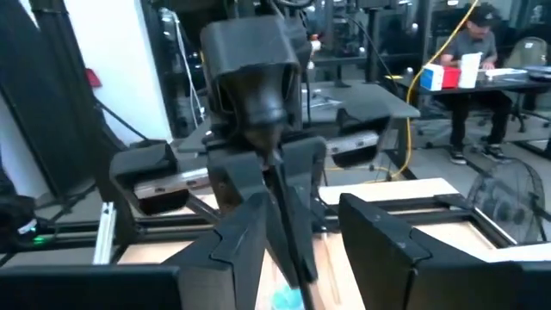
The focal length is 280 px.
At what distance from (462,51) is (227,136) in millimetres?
2612

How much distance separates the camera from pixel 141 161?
15.8cm

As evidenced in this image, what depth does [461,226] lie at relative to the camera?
1.879 ft

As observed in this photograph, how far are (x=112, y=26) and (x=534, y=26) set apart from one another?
4.67 m

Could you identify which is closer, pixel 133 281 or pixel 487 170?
pixel 133 281

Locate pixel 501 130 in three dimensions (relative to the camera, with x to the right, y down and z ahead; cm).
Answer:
(198.0, -23.1, 247.3)

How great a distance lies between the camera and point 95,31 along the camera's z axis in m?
2.79

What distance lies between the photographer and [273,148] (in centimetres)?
16.8

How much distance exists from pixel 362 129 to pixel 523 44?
4326 mm

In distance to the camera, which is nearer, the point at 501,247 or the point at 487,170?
the point at 501,247

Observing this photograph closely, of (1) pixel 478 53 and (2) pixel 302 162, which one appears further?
(1) pixel 478 53

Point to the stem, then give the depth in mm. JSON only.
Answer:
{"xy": [288, 232], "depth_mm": 153}

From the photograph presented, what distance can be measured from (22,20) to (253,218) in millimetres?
2868

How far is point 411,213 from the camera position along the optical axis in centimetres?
61.5

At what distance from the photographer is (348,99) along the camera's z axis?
105.3 centimetres

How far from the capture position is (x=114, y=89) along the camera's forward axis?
119.02 inches

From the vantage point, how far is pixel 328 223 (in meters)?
0.60

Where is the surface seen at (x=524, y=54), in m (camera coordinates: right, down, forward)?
(2.819, -1.175, 3.187)
